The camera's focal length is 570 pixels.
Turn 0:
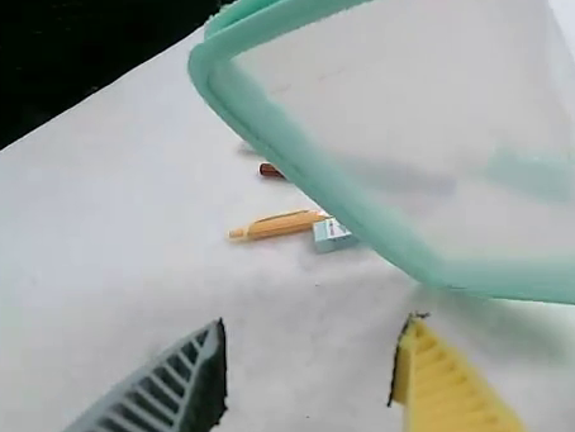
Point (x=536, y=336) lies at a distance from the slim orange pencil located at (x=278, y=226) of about 18 cm.
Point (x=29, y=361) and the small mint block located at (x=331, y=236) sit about 23 cm from each other.
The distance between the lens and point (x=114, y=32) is 83 cm.
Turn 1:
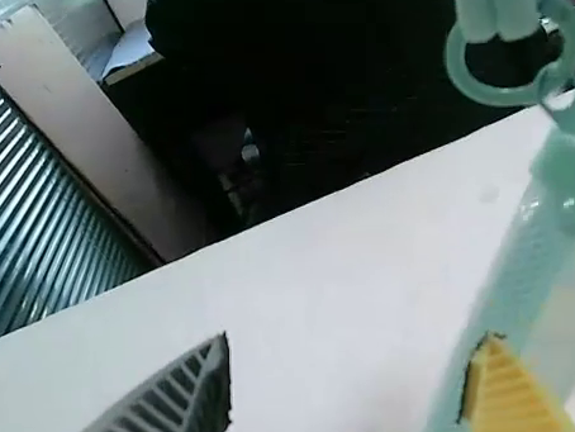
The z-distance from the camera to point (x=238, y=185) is 180 cm.
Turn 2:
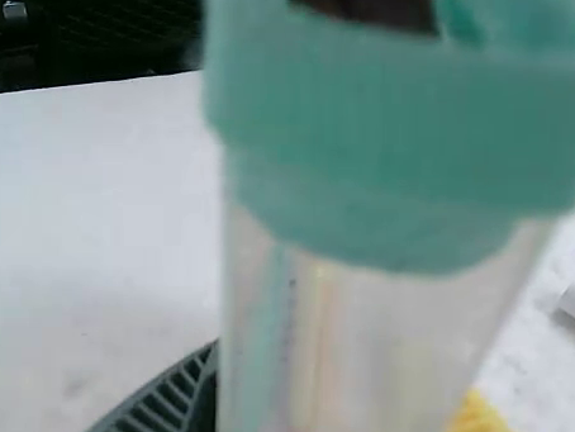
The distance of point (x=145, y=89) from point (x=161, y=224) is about 15 cm.
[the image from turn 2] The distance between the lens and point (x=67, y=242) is 32 cm.
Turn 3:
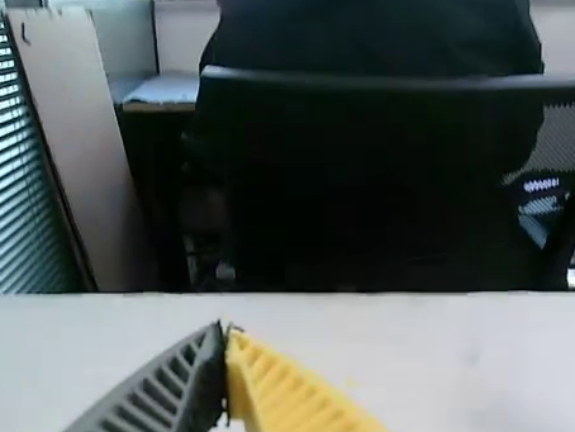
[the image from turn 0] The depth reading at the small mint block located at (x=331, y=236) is 39 cm.
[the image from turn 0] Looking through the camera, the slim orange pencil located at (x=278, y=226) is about 41 cm away.
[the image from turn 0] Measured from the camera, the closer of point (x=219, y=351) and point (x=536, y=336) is point (x=219, y=351).
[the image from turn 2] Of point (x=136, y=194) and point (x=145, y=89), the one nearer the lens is point (x=136, y=194).
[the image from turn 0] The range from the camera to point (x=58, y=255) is 45 cm.
